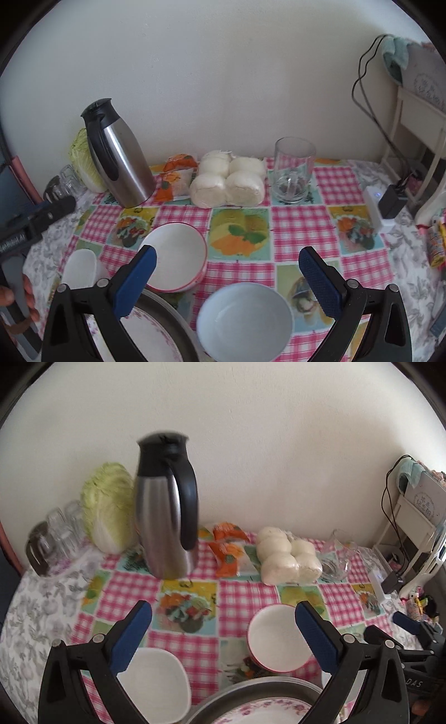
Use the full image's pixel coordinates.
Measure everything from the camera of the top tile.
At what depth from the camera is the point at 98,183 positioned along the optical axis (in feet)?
1.348

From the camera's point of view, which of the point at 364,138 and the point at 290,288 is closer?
the point at 290,288

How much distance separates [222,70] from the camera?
0.339 m

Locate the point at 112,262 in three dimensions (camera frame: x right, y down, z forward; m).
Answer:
(-0.241, 0.141, 0.287)

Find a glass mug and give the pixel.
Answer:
[292, 169]

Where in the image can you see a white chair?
(418, 133)

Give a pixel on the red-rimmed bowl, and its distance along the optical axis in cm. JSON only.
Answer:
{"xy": [175, 256], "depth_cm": 26.1}

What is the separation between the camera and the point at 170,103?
1.331 feet

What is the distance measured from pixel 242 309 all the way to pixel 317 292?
0.155 m

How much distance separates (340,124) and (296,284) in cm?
44.8

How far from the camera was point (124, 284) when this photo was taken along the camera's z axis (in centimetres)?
6.5

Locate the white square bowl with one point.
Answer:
[79,267]

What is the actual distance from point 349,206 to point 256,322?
11.98 inches

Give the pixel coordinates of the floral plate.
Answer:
[145,334]

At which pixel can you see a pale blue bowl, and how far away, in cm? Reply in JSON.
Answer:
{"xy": [245, 317], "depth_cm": 18.4}

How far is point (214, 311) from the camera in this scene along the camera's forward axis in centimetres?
18.3

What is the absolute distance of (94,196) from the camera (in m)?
0.463

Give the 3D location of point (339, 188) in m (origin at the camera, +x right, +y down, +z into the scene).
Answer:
(0.275, -0.020, 0.350)

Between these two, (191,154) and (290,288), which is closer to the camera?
(290,288)

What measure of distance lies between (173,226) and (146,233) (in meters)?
0.112

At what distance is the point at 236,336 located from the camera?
16.8 centimetres

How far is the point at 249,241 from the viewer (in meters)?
0.292
